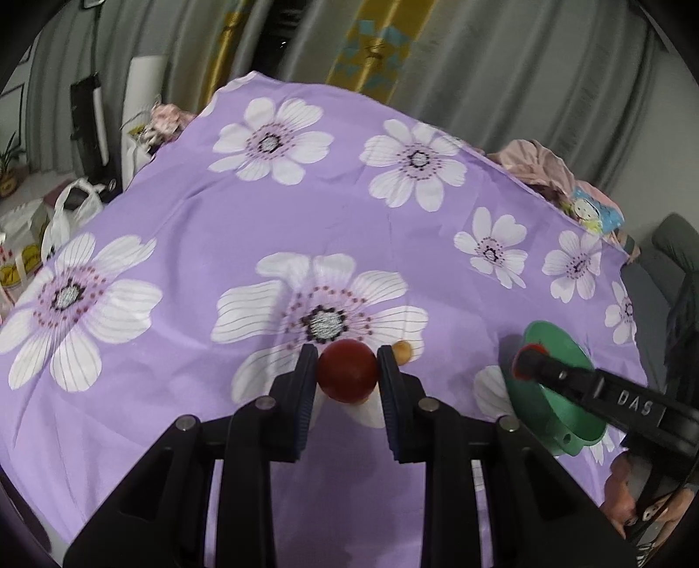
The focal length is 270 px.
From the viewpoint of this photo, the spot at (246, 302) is 25.1 centimetres away.
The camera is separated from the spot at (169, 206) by 32.7 centimetres.
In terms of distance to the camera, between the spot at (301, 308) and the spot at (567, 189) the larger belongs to the spot at (567, 189).
